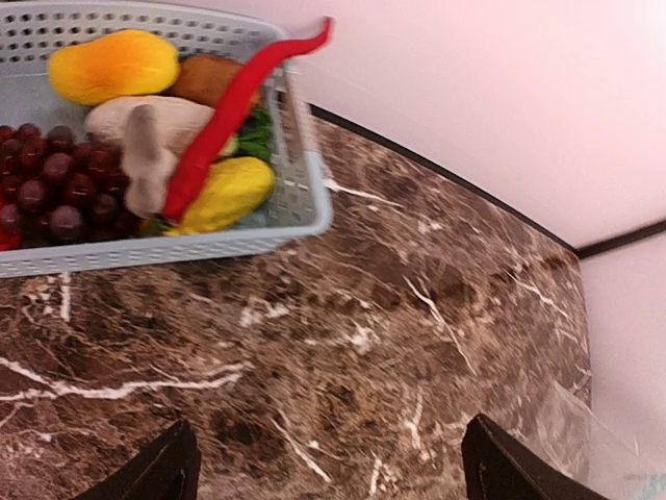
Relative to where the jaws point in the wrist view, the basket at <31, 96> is 4.8 inches up.
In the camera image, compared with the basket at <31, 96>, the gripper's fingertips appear lower.
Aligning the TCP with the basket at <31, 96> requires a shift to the left.
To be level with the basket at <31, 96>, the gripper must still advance 7.6 inches.
